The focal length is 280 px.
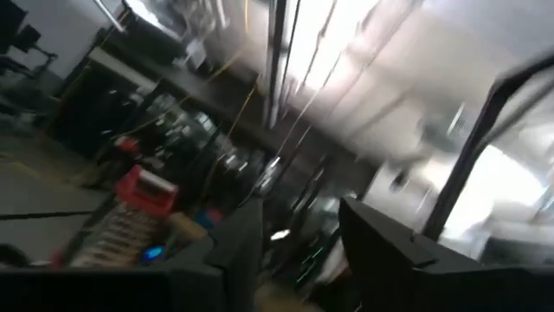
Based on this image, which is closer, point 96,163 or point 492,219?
point 492,219

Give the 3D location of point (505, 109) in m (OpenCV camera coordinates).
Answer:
(0.601, -0.130, 0.734)

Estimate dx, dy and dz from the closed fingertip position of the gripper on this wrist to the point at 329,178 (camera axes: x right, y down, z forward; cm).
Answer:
(70.4, 25.3, 386.8)

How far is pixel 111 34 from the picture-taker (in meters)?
4.37

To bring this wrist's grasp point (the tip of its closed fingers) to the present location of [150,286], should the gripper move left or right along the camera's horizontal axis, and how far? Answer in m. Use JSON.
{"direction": "left", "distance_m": 0.026}

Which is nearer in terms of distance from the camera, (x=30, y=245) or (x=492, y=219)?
(x=30, y=245)

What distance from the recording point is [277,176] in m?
4.14

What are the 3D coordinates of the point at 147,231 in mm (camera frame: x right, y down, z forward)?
(-286, 159, 607)

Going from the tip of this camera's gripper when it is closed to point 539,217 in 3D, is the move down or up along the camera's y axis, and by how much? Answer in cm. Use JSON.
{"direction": "down", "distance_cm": 44.7}

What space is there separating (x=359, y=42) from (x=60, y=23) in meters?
4.06

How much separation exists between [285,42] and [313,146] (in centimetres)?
195.8

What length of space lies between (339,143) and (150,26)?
11.403ft

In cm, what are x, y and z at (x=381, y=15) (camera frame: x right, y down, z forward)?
(75.9, -106.4, 206.1)

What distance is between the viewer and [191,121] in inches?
174.25

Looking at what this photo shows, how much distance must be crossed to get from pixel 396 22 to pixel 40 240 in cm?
339.6

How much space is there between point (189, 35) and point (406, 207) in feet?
13.15

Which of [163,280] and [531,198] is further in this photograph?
[531,198]

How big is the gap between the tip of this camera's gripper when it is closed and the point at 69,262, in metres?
0.62

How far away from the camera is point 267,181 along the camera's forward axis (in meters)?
4.15

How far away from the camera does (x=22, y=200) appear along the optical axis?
9.115ft

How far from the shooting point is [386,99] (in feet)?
9.35

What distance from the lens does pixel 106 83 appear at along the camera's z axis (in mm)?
4396

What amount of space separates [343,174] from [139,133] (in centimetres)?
321.7

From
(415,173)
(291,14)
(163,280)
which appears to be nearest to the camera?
(163,280)

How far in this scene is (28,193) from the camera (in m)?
2.99

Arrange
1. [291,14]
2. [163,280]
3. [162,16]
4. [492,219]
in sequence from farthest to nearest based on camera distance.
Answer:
[162,16] > [492,219] > [291,14] > [163,280]

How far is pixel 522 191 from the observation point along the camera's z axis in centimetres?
239.4
